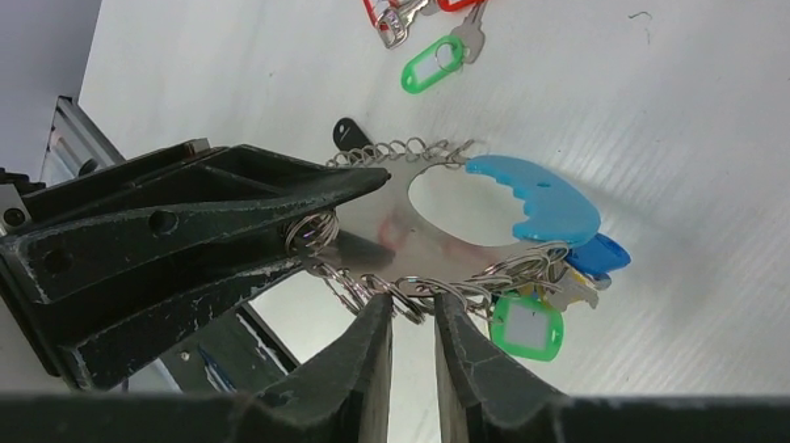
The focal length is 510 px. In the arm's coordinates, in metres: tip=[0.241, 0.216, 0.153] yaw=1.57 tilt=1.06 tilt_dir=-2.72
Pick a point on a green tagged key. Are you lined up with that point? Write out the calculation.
Green tagged key: pixel (441, 59)
Where the gripper would land if lowered vertically: (424, 300)
Gap right in the picture ~ -0.082 m, ignoring height (the point only appears right of the landing spot because of the viewpoint)
Gap up in the picture ~ 0.135 m
Picture right, in the arm's axes = (cos(yaw), sin(yaw)) = (cos(1.57), sin(1.57)) = (0.001, 1.000)
Picture up, in the arm's axes = (-sin(yaw), cos(yaw)) = (-1.000, 0.001)
Move = gap right * picture right + gap up * picture up = -0.082 * (0.001, 1.000) + 0.135 * (-1.000, 0.001) = (-0.135, -0.082) m
Goal = tip + move = (0.241, 0.216) + (-0.135, -0.082) = (0.106, 0.134) m
Length of the move = sqrt((-0.135)**2 + (-0.082)**2) = 0.158 m
Lined up (within 0.02 m)? 0.158 >= 0.02, so no
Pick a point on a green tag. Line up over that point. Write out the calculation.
Green tag: pixel (526, 327)
Where the gripper would land if lowered vertically: (424, 300)
Gap right in the picture ~ 0.019 m
Gap up in the picture ~ -0.010 m
Picture right, in the arm's axes = (cos(yaw), sin(yaw)) = (cos(1.57), sin(1.57)) = (0.001, 1.000)
Picture up, in the arm's axes = (-sin(yaw), cos(yaw)) = (-1.000, 0.001)
Move = gap right * picture right + gap up * picture up = 0.019 * (0.001, 1.000) + (-0.010) * (-1.000, 0.001) = (0.010, 0.019) m
Goal = tip + move = (0.241, 0.216) + (0.010, 0.019) = (0.251, 0.235) m
Length of the move = sqrt(0.010**2 + 0.019**2) = 0.021 m
Lined up already (within 0.02 m)? 0.021 >= 0.02, so no
